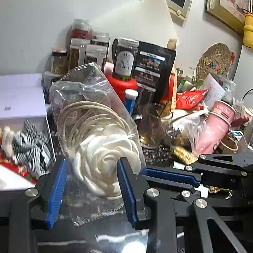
the spot at pixel (97, 13) depth estimate: 19.9 in
the spot at pixel (128, 28) distance from viewpoint: 22.0 in
line length the black pouch at (156, 70) to the spot at pixel (128, 28): 8.7 in
